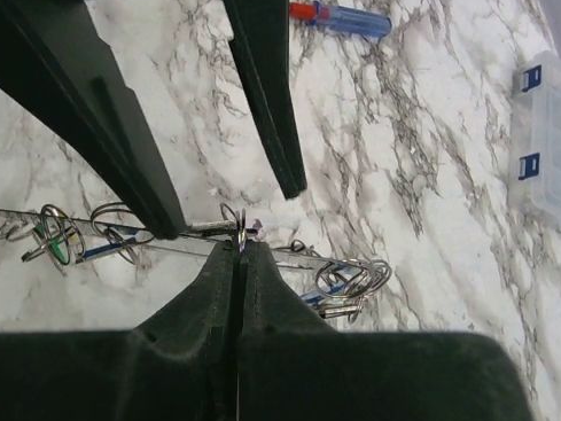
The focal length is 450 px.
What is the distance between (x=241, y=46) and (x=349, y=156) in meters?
0.341

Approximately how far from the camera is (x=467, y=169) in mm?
498

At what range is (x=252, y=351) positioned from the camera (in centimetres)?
3.3

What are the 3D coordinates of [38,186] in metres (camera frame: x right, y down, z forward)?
(-0.170, -0.017, 0.308)

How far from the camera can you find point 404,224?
0.443m

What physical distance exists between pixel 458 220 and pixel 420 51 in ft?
0.641

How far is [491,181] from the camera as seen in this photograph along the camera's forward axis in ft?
1.676

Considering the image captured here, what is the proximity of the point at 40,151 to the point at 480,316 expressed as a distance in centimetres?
42.7

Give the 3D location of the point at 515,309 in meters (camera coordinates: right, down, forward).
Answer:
(0.249, 0.104, 0.486)

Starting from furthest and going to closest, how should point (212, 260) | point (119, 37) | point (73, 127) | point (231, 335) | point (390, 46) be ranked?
point (390, 46) → point (119, 37) → point (212, 260) → point (73, 127) → point (231, 335)

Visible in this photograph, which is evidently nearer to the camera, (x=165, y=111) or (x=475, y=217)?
(x=165, y=111)

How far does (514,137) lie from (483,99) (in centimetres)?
5.8

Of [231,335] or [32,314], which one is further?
[32,314]

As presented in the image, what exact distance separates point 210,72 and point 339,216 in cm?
17.1

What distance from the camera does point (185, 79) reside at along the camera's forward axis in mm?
373

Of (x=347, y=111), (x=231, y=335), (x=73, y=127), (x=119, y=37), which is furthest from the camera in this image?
(x=347, y=111)

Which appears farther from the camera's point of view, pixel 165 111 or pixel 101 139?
pixel 165 111

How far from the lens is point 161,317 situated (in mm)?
84

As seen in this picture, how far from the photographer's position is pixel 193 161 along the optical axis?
0.362m

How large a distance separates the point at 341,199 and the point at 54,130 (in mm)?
335

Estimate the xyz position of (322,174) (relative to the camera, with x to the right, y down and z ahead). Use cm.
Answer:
(3.9, -3.3, 41.4)

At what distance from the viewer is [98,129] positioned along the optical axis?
10.2 cm

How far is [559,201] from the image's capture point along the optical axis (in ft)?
1.594
